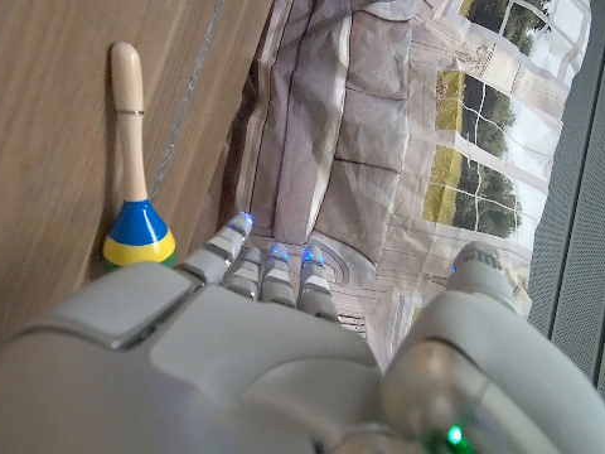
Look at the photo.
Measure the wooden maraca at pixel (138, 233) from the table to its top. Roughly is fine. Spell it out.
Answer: Five centimetres
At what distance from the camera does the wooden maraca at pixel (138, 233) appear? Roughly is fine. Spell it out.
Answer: Twenty-three centimetres
